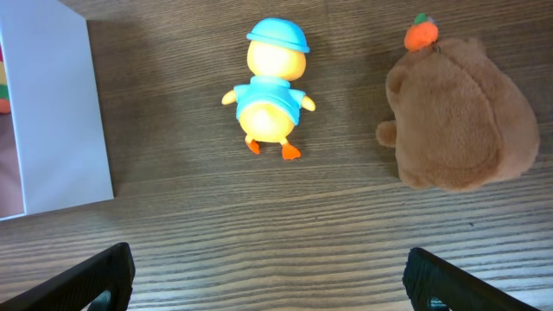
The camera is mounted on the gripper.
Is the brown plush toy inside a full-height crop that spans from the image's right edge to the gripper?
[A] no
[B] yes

[B]

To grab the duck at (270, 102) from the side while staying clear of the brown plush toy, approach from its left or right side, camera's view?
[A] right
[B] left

[B]

